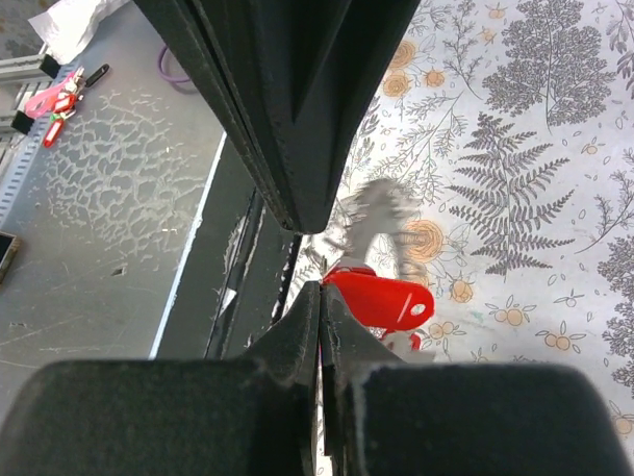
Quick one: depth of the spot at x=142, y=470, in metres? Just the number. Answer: 0.029
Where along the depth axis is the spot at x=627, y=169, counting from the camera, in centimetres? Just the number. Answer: 31.9
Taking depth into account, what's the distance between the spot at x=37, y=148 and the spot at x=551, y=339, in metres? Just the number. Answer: 0.713
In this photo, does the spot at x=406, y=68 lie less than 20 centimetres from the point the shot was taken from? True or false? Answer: false
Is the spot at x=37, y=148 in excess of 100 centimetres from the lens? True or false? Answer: false
